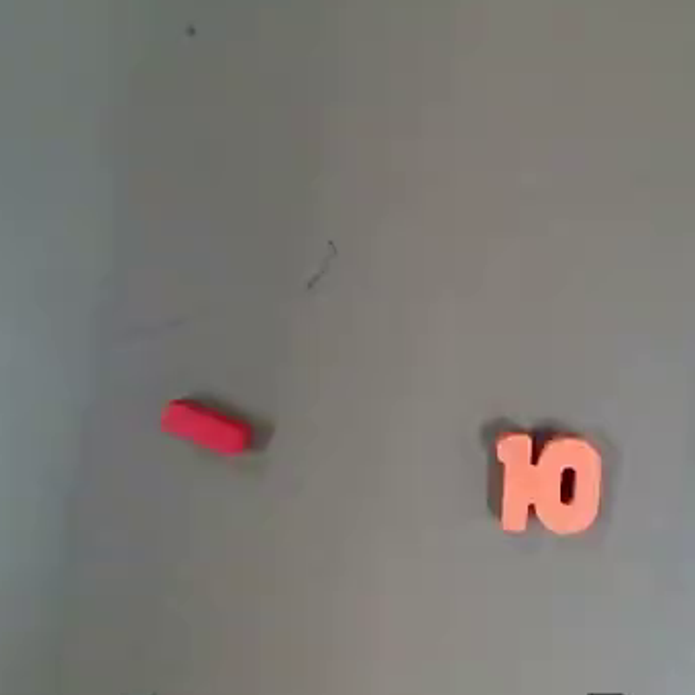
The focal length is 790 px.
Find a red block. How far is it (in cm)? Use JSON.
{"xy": [188, 420], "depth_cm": 30.0}
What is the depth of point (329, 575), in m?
0.314
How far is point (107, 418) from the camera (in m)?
0.307
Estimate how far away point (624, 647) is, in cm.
31.5
